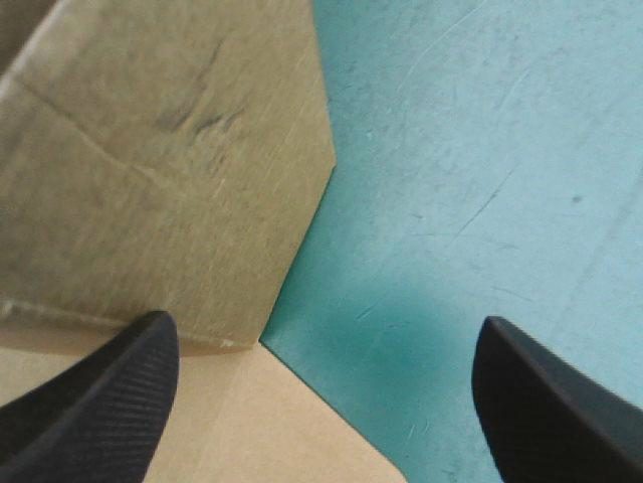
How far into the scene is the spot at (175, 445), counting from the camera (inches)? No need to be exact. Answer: 9 in
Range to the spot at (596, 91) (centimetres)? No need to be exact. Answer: 24 cm
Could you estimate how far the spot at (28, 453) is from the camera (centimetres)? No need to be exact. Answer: 6 cm
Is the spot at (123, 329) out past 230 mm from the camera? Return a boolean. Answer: False
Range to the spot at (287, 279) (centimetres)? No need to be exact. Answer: 25 cm
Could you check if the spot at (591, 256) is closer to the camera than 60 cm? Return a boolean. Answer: True
